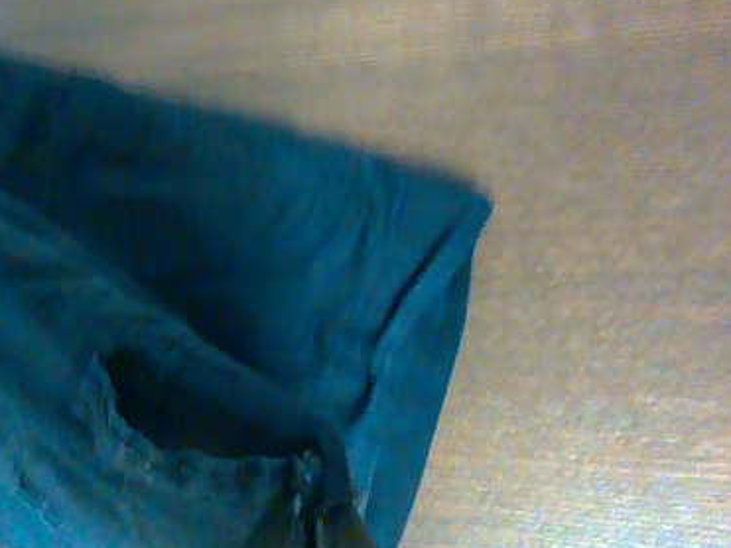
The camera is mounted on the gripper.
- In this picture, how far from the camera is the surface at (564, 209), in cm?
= 32
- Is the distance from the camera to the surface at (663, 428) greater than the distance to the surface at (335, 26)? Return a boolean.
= false
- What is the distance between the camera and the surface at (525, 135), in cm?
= 33
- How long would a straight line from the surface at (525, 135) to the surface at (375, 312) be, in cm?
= 12
